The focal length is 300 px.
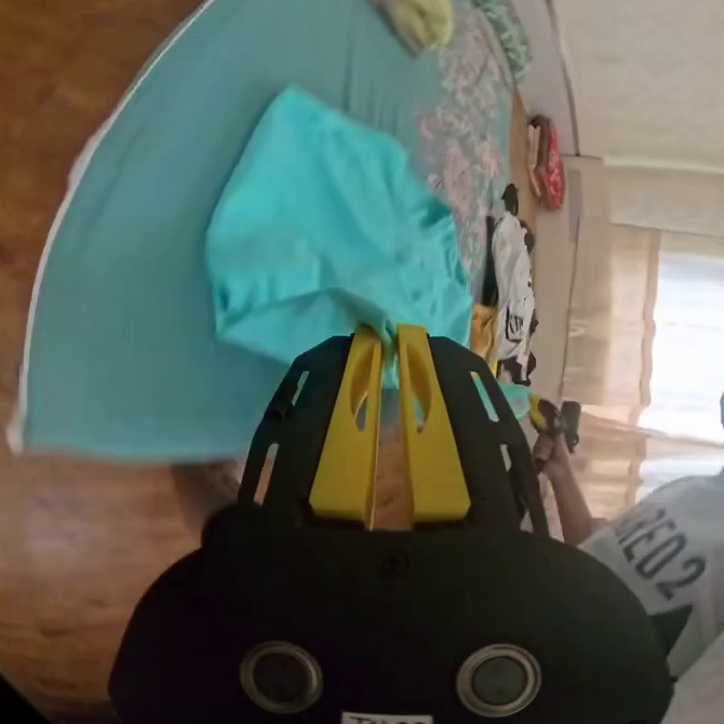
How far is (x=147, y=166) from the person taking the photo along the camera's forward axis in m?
0.20

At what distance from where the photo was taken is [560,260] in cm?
181.7

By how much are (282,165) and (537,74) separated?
76.77 inches

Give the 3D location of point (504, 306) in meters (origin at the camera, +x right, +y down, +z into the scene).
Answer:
(0.466, -0.179, 0.916)

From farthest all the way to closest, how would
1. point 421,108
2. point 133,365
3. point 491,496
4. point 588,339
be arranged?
point 588,339 → point 421,108 → point 133,365 → point 491,496

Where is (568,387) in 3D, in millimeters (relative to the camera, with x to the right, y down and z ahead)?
(1516, 221, 1917)

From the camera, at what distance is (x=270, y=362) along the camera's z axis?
33.8 centimetres

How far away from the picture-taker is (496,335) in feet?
2.94

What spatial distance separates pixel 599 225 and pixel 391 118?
7.070ft

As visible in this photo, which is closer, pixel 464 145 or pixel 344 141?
pixel 344 141

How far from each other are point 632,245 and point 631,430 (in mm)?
1412

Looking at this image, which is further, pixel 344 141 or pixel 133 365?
pixel 344 141

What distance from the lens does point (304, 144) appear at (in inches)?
12.45

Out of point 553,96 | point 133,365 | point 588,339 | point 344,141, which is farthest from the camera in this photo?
point 588,339

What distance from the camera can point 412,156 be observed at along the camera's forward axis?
1.690 feet

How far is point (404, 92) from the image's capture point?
0.46m

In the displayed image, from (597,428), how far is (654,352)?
2.379ft

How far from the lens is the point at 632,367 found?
5.450ft

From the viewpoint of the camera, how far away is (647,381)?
1609mm

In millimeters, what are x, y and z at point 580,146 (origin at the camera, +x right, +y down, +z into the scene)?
(1632, -1618, 1532)

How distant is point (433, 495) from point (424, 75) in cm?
83.5

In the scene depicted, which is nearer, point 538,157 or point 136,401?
point 136,401

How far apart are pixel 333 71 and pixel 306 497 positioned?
526mm
